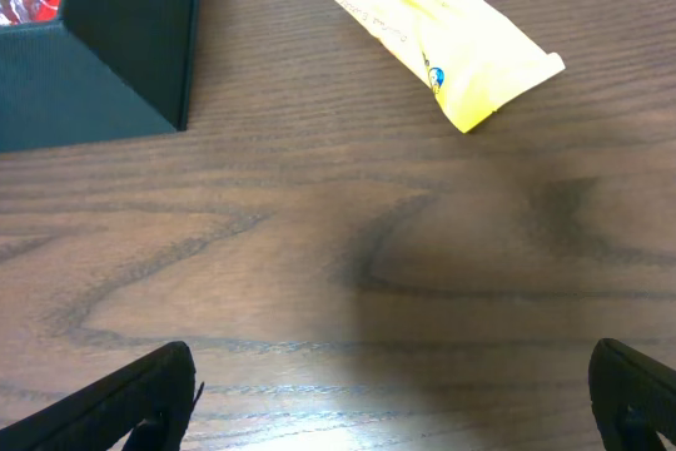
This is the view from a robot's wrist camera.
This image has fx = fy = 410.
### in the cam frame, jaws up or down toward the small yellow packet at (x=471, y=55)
up

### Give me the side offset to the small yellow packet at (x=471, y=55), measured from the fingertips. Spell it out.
right: thirty-nine millimetres

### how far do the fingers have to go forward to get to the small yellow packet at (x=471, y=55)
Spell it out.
one hundred thirty-one millimetres

